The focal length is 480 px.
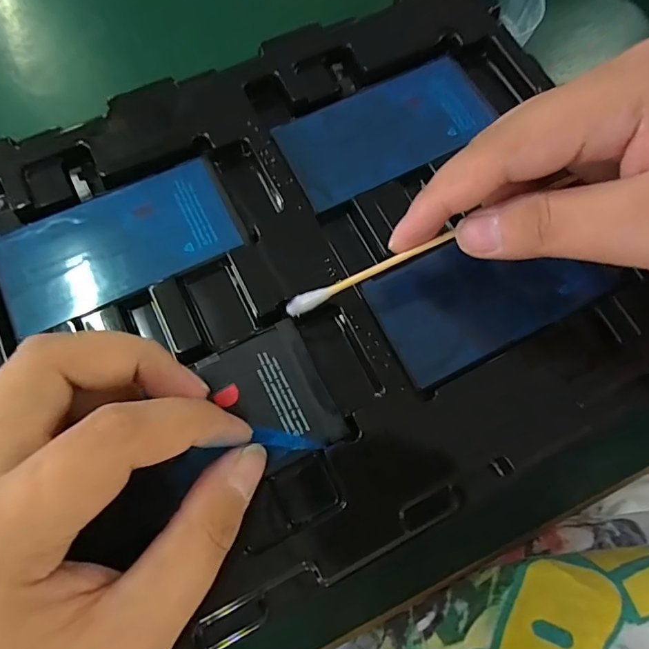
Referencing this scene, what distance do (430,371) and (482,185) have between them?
0.240ft

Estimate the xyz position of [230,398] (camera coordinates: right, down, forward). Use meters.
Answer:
(-0.035, 0.027, 0.177)

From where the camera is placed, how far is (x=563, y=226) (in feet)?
0.442

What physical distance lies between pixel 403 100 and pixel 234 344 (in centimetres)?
13.5

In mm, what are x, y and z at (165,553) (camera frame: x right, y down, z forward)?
(-43, 62, 132)

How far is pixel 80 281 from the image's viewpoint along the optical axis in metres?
0.192

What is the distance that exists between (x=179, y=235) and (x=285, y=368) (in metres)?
0.073

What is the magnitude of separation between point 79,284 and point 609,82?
0.191 m

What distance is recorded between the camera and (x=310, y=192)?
0.206 m

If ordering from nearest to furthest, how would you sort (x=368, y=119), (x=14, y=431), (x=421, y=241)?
(x=14, y=431)
(x=421, y=241)
(x=368, y=119)

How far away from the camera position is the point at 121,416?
0.124m

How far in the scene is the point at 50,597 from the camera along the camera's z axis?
116 millimetres

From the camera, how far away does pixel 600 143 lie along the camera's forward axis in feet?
0.412

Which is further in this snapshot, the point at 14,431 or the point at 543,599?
the point at 543,599

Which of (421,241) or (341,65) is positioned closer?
(421,241)

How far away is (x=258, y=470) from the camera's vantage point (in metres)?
0.152

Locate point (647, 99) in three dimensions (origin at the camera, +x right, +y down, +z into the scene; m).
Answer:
(0.082, -0.057, 0.117)

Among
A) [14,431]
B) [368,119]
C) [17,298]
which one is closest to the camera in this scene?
[14,431]

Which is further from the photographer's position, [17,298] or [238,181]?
[238,181]

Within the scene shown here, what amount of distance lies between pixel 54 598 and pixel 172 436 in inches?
1.75

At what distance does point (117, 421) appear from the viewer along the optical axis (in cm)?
12.3

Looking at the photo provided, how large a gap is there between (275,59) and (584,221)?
0.536 feet

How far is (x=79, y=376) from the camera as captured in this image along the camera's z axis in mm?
137
